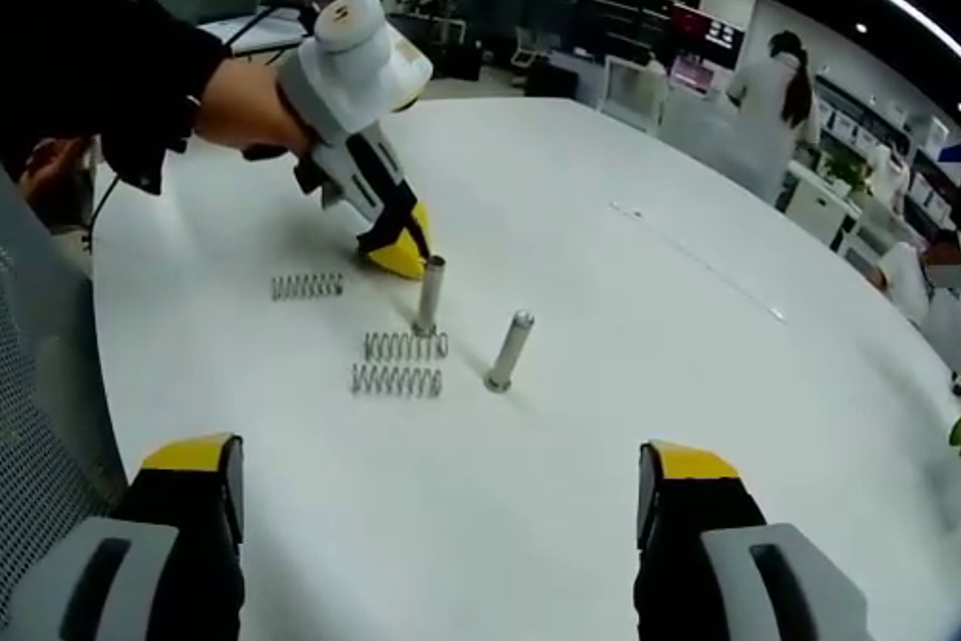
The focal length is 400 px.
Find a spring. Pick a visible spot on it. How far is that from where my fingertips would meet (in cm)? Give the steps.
Where the fingertips would meet: at (445, 456), depth ~ 12.5 cm
Spring: at (368, 378), depth ~ 23.7 cm
Forward = object depth - fingertip depth = 23.7 - 12.5 = 11.2 cm
Right of the fingertips ~ -4.3 cm
Down from the fingertips ~ 0.3 cm
Total distance = sqrt(forward**2 + right**2 + down**2) = sqrt(11.2**2 + (-4.3)**2 + 0.3**2) = 12.0 cm
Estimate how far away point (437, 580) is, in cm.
14.6
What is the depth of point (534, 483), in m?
0.193
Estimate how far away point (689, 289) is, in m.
0.374
